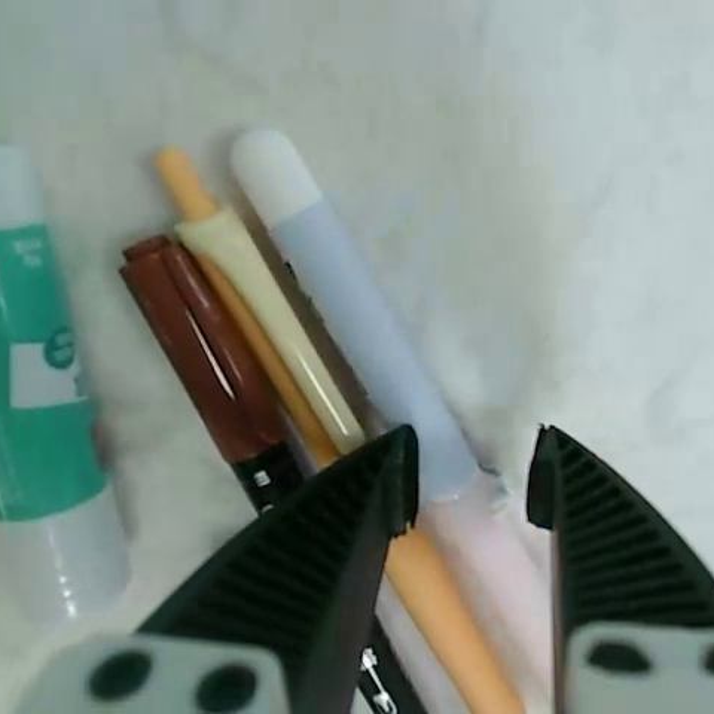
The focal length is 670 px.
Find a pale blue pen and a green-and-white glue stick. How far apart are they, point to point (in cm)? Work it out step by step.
Pale blue pen: at (339, 305), depth ≈ 12.3 cm
Green-and-white glue stick: at (27, 403), depth ≈ 11.3 cm
Difference across the image ≈ 5.4 cm
Depth difference = 12.3 − 11.3 = 1.0 cm
Total distance = √(difference across the image² + depth difference²) = √(5.4² + 1.0²) = 5.5 cm
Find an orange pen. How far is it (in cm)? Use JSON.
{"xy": [265, 350], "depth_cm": 12.2}
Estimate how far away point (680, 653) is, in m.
0.082
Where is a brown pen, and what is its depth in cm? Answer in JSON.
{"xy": [206, 359], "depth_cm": 12.0}
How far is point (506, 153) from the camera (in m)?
0.119
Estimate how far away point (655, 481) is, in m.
0.138
